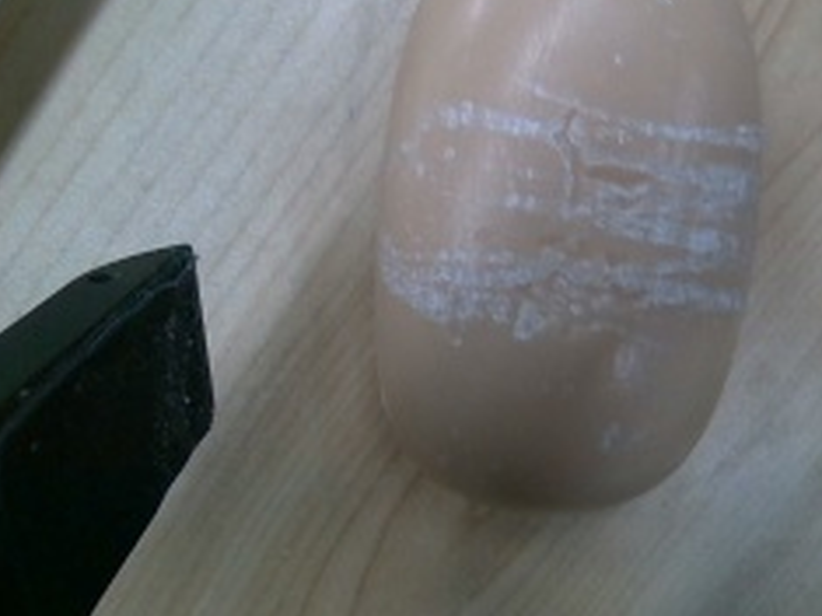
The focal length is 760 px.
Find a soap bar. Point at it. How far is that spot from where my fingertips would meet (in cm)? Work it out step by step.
Where the fingertips would meet: pixel (571, 272), depth ≈ 11.2 cm
Soap bar: pixel (568, 197), depth ≈ 10.6 cm
Ahead = object depth - fingertip depth = 10.6 - 11.2 = -0.6 cm
Right of the fingertips ≈ -0.1 cm
Down from the fingertips ≈ -1.1 cm
Total distance = sqrt(ahead^2 + right^2 + down^2) = sqrt((-0.6)^2 + (-0.1)^2 + (-1.1)^2) = 1.3 cm
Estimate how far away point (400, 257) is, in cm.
10.9
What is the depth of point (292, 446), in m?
0.133
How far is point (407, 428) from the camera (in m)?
0.115
